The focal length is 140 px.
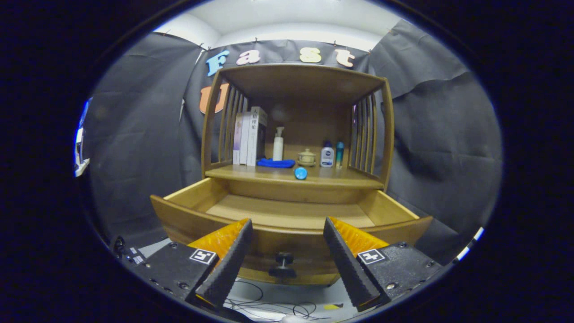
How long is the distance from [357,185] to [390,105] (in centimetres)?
29.1

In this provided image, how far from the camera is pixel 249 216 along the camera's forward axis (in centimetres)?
36.5

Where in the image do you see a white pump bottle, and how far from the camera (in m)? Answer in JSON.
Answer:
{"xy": [278, 144], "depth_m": 0.652}

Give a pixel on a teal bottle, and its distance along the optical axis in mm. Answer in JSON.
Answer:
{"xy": [340, 154], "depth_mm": 666}

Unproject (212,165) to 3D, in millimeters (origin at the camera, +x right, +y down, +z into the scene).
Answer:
(-250, 7, 415)

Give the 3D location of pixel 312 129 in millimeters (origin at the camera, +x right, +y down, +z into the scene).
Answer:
(105, -190, 675)

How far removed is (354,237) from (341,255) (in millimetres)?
24

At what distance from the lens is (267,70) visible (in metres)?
0.356

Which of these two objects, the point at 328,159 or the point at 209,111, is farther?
the point at 328,159

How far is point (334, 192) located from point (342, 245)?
0.400m

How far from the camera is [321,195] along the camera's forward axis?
474 millimetres

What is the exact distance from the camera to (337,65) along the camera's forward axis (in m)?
0.940

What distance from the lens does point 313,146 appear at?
0.685 metres

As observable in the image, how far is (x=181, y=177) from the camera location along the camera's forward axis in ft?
3.116

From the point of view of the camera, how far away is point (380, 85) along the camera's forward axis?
1.110ft

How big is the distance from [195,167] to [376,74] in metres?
1.797

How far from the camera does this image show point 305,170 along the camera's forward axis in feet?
1.274

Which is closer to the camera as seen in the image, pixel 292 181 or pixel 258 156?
pixel 292 181

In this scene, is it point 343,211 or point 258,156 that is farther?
point 258,156

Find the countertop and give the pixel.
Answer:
(354, 177)

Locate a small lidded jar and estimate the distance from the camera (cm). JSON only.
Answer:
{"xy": [306, 157], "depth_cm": 61.9}
